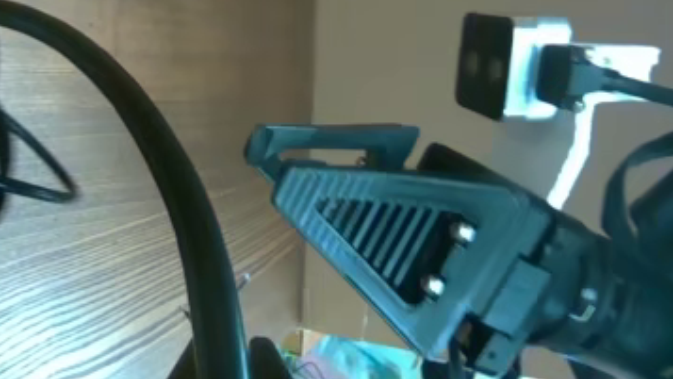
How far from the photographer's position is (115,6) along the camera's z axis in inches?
20.57

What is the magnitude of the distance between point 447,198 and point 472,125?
71.3 cm

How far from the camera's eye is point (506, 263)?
0.217m

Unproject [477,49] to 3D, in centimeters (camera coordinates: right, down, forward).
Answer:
(5.6, -5.6, 25.4)

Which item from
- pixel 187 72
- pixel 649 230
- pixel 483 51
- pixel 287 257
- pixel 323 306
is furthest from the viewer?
pixel 323 306

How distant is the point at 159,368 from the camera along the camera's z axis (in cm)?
67.1

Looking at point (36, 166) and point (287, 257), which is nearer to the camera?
point (36, 166)

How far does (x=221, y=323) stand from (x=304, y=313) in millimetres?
1003

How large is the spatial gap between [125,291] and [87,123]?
18.0 cm

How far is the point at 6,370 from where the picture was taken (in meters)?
0.462

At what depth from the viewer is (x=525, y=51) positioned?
0.233 metres

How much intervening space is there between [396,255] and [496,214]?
35mm

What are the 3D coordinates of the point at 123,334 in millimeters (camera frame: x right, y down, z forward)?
(-214, 147, 599)

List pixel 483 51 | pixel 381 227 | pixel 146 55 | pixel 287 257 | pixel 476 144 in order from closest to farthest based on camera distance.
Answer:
pixel 381 227
pixel 483 51
pixel 146 55
pixel 476 144
pixel 287 257

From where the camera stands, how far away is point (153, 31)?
22.72 inches

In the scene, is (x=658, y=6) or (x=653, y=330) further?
(x=658, y=6)

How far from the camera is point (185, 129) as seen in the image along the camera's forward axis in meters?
0.653

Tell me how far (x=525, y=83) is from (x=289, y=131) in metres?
0.094

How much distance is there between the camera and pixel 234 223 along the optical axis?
0.785m

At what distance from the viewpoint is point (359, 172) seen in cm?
20.8

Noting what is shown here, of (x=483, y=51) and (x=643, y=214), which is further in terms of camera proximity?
(x=643, y=214)

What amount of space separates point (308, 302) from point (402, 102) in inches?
14.82

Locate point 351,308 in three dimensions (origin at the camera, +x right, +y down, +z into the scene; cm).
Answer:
(2.1, 19.4, 103.6)
